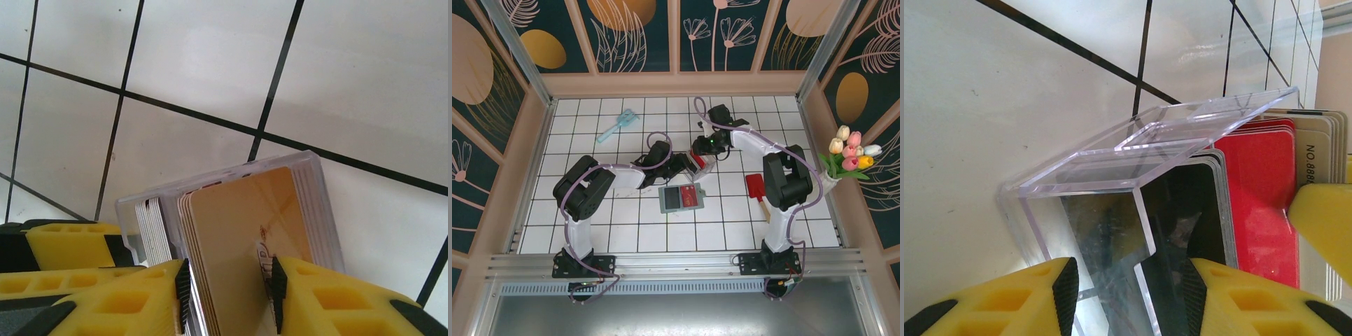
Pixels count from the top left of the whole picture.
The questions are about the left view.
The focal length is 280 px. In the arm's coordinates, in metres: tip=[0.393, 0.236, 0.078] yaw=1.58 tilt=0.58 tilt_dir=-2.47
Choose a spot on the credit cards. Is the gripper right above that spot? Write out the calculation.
Credit cards: at (246, 223)
Where the gripper would land: (229, 273)
Offset right in the picture ≈ 0.004 m
Offset up in the picture ≈ 0.016 m
Picture right, in the arm's axes = (cos(yaw), sin(yaw)) = (cos(1.58), sin(1.58)) = (-0.009, 1.000)
Picture up, in the arm's axes = (-sin(yaw), cos(yaw)) = (-1.000, -0.009)
Move = offset right × picture right + offset up × picture up = 0.004 × (-0.009, 1.000) + 0.016 × (-1.000, -0.009) = (-0.016, 0.004) m
Goal = tip + move = (0.393, 0.236) + (-0.016, 0.004) = (0.377, 0.240) m
Length of the move = √((-0.016)² + 0.004²) = 0.016 m
Lined up (within 0.02 m)? 0.016 < 0.02, so yes
